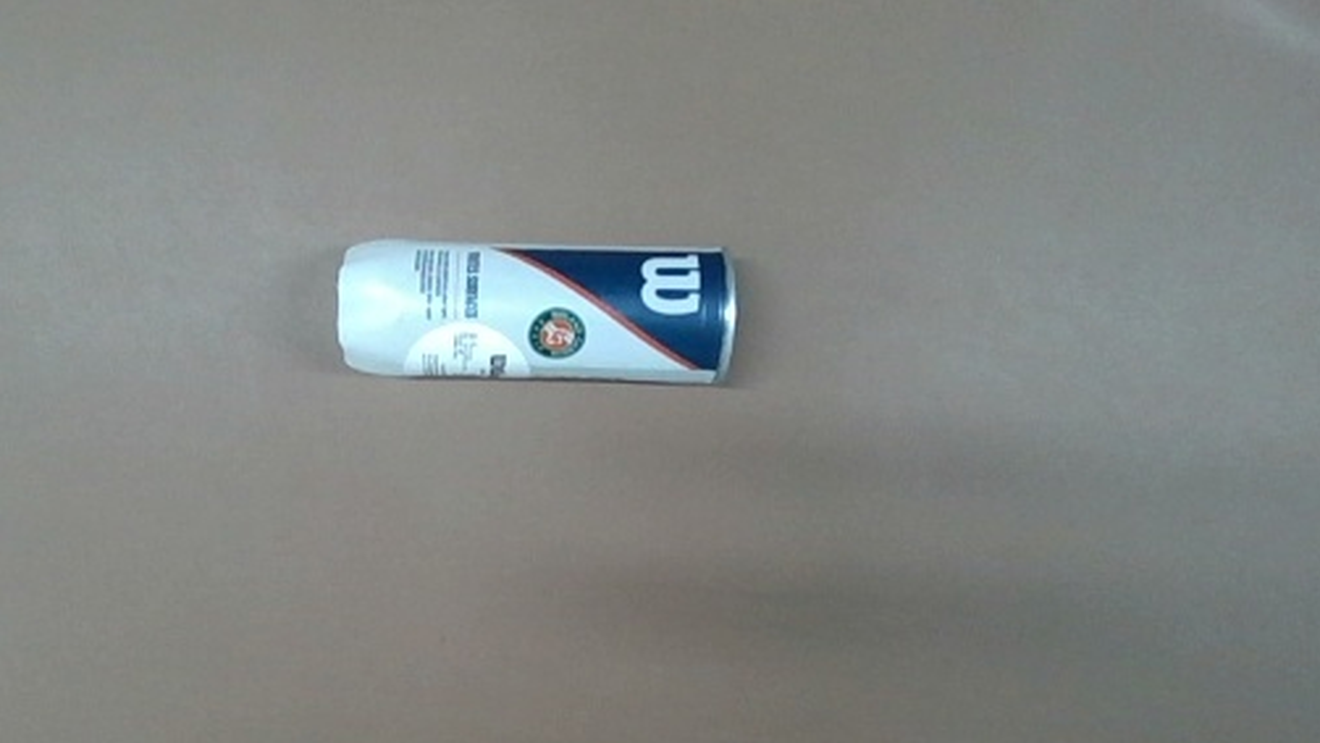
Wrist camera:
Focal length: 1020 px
1. Along its longest axis, how long is the can at <429, 311> (centimetres)? Digits only.
21.3
2. Estimate the can at <429, 311>'s real width, not how big it looks in the image. In centimetres, please. Digits only.
7.0
